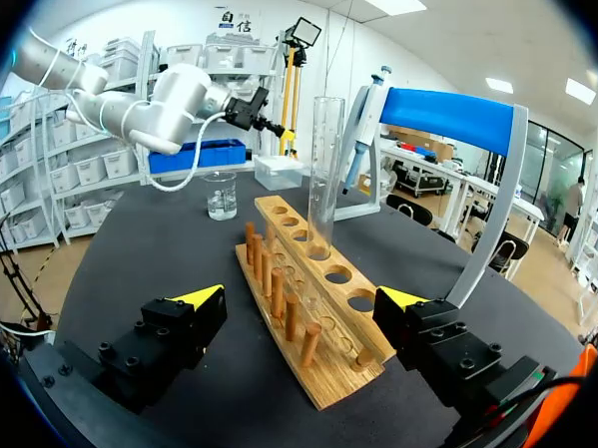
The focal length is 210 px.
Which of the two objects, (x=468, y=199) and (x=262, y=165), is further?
(x=468, y=199)

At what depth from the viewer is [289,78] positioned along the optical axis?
1459 mm

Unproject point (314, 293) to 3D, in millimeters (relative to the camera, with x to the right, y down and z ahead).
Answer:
(17, 77, 222)

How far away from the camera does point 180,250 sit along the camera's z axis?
0.973ft

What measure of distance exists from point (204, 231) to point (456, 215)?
184.0 cm

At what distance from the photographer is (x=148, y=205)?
42.3cm

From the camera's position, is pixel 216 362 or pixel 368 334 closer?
pixel 368 334

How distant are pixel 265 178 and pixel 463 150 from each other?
599.2 centimetres

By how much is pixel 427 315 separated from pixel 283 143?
1830 mm

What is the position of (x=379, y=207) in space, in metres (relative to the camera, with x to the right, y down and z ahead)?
(0.190, -0.039, 0.471)

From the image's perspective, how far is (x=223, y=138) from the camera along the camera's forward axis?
2.041 meters

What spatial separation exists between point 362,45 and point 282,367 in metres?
3.486

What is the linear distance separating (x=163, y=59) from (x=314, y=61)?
69.26 inches

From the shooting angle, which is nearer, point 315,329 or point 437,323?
point 437,323

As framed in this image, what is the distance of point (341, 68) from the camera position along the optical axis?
7.238ft

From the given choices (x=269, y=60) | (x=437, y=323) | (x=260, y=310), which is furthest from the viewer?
(x=269, y=60)

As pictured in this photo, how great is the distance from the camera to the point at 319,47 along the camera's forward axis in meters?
1.932

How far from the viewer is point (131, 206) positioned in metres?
0.412

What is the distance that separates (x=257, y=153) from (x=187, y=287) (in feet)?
7.385

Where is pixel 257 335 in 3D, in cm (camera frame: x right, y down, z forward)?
(-4.3, 11.4, 19.0)

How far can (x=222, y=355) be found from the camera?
0.163m

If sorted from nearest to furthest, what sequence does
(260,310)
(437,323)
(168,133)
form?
1. (437,323)
2. (260,310)
3. (168,133)

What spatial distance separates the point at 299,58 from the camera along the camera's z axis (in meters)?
1.480
